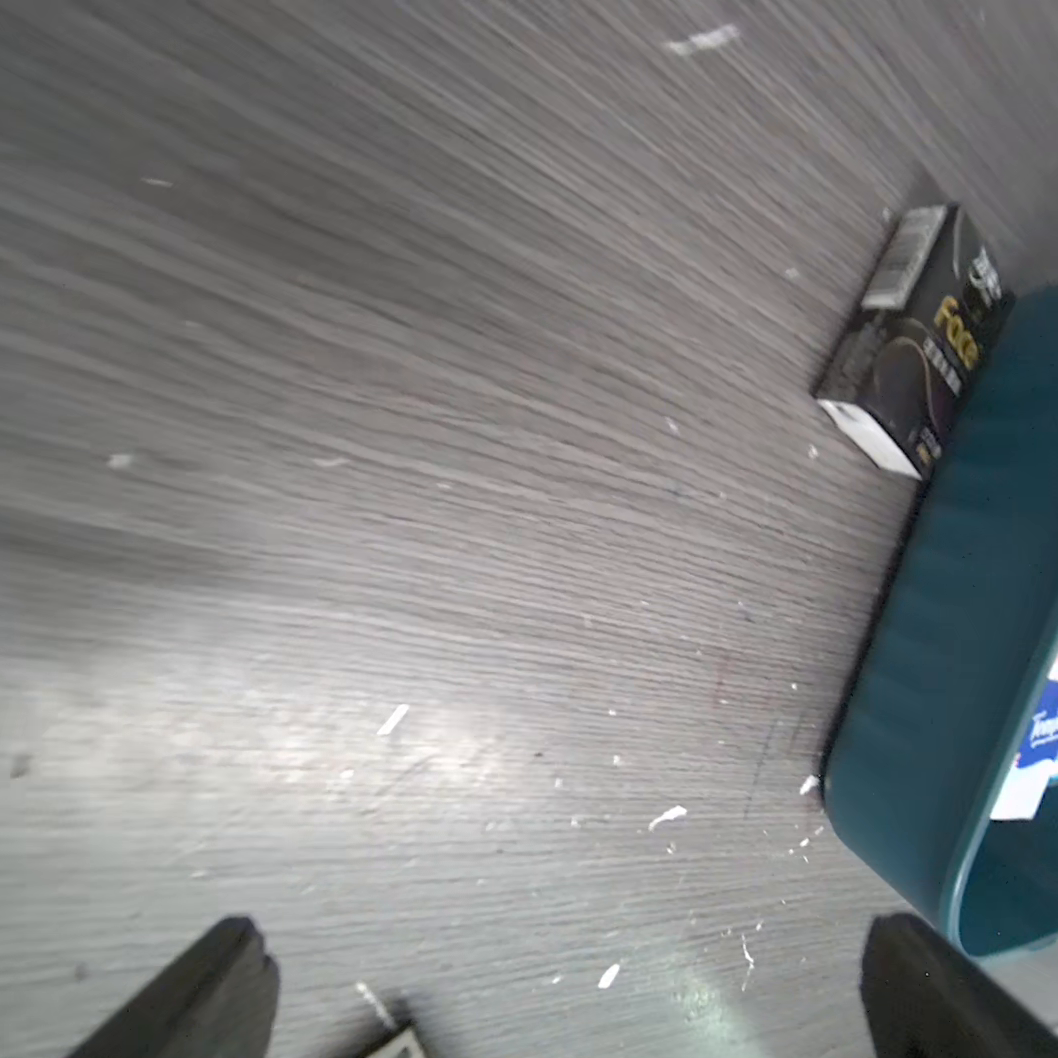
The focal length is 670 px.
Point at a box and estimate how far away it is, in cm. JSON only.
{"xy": [934, 306], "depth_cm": 19.7}
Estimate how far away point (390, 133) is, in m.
0.132
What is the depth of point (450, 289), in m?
0.147
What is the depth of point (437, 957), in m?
0.197
